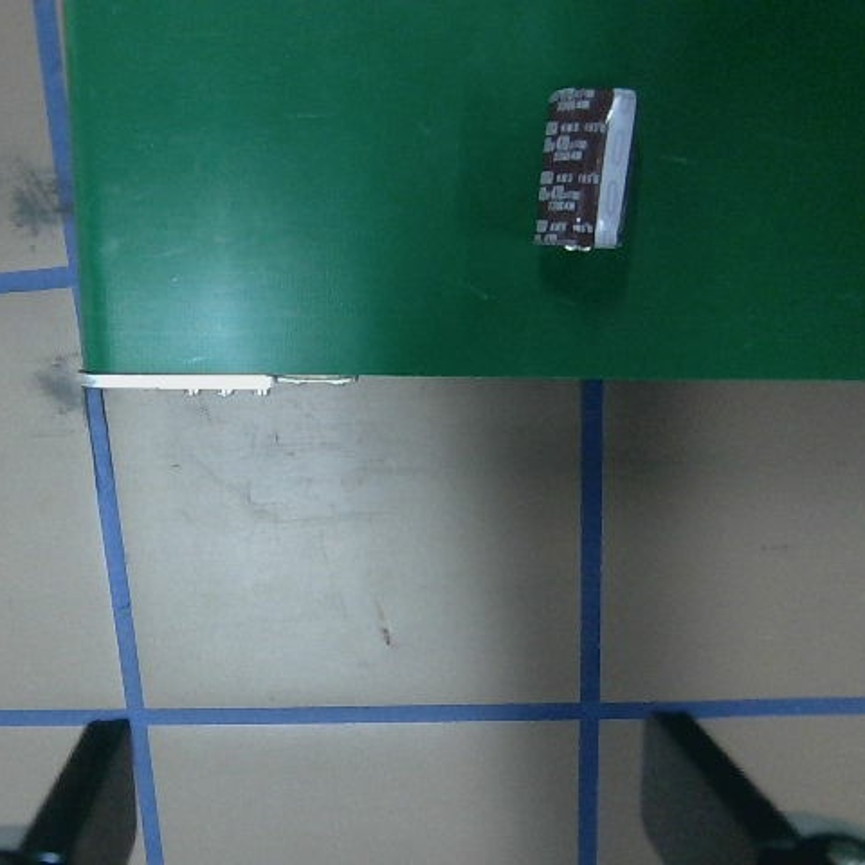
end effector lateral offset to the capacitor at (582, 166) (inches; count left as positive) = -3.2
the capacitor at (582, 166) distance along gripper axis (inches) = 5.9
